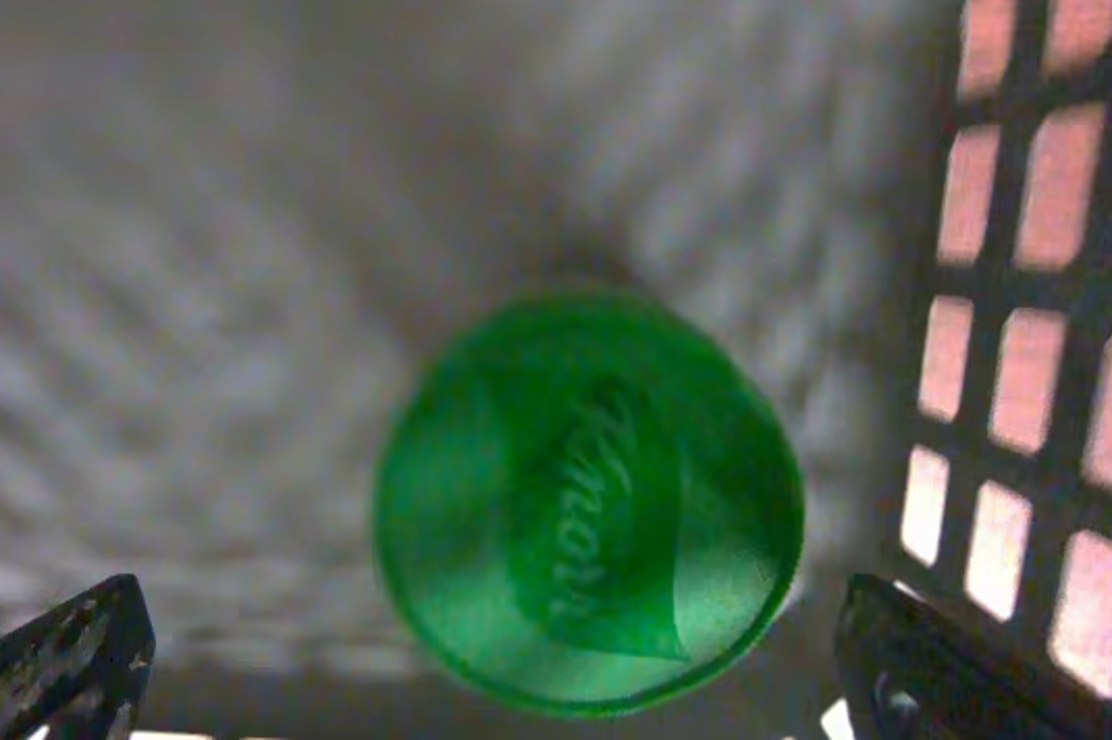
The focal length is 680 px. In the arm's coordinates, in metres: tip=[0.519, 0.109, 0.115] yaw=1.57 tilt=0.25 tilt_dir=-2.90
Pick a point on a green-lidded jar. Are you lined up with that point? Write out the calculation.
Green-lidded jar: pixel (591, 504)
Spot straight below the gripper: (501, 584)
Gap right in the image ≈ 0.013 m
Gap up in the image ≈ 0.013 m
Image right, in the arm's axes = (cos(yaw), sin(yaw)) = (cos(1.57), sin(1.57)) = (0.001, 1.000)
Image up, in the arm's axes = (-sin(yaw), cos(yaw)) = (-1.000, 0.001)
Move = gap right · image right + gap up · image up = 0.013 · (0.001, 1.000) + 0.013 · (-1.000, 0.001) = (-0.013, 0.013) m
Target = tip + move = (0.519, 0.109) + (-0.013, 0.013) = (0.506, 0.122) m
Distance to move = √((-0.013)² + 0.013²) = 0.018 m
Lined up (within 0.02 m)? 0.018 < 0.02, so yes
